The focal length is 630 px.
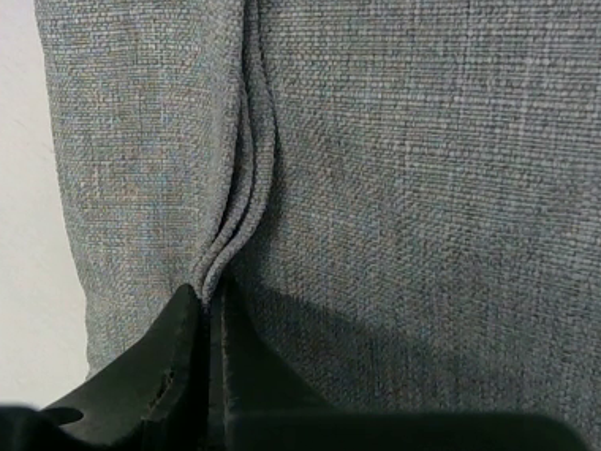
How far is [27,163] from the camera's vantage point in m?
0.178

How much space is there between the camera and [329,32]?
0.372 ft

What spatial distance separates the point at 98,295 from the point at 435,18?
108mm

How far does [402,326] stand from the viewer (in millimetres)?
124

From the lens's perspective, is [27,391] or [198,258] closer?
[198,258]

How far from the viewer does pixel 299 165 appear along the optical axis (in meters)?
0.124

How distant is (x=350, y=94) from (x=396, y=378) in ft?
0.187

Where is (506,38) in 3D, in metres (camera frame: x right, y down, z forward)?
(0.032, -0.029, 0.102)

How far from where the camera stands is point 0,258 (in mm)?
200

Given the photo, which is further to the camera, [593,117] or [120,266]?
[120,266]

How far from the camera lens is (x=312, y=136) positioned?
0.396 feet

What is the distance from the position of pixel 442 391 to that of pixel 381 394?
13 millimetres

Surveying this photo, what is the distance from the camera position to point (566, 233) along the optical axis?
0.345 ft

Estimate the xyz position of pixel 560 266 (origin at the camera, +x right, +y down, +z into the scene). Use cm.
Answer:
(4.2, 0.7, 10.7)

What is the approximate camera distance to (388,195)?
117 millimetres

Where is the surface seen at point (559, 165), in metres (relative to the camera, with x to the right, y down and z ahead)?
(0.041, -0.010, 0.103)

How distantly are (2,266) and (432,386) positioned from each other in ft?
0.485

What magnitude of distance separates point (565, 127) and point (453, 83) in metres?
0.019

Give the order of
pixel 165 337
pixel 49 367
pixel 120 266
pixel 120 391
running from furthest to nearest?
pixel 49 367 > pixel 120 266 > pixel 165 337 > pixel 120 391

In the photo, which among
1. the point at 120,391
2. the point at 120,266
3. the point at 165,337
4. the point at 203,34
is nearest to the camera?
the point at 120,391

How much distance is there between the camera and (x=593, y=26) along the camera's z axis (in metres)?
0.097

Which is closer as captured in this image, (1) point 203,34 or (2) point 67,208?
(1) point 203,34

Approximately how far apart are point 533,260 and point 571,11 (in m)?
0.039
